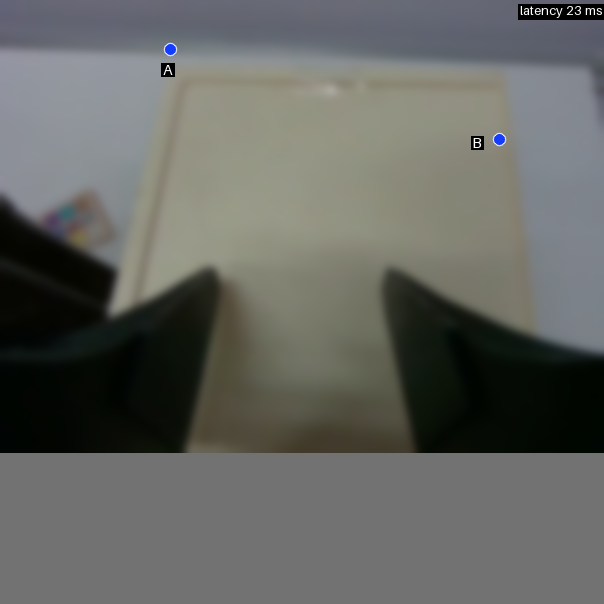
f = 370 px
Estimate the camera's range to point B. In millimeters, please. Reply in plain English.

I'd estimate 169 mm.

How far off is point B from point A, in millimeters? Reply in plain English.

approx 483 mm

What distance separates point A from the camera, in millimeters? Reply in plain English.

Approximately 513 mm.

